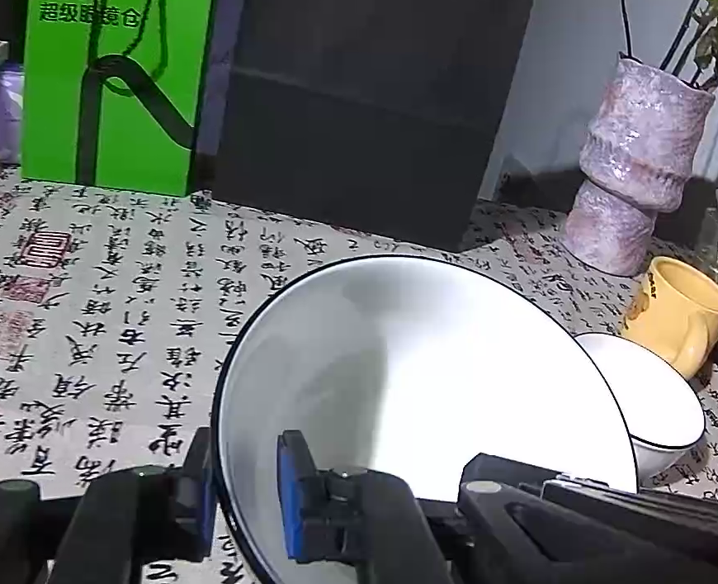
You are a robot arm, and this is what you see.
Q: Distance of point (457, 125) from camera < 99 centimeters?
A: yes
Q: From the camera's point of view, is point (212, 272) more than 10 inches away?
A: yes
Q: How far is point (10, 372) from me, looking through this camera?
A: about 33.5 centimeters
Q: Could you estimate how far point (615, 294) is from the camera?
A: about 66.7 centimeters
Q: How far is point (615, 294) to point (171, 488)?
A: about 65.5 centimeters
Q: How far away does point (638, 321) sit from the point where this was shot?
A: about 55.5 centimeters
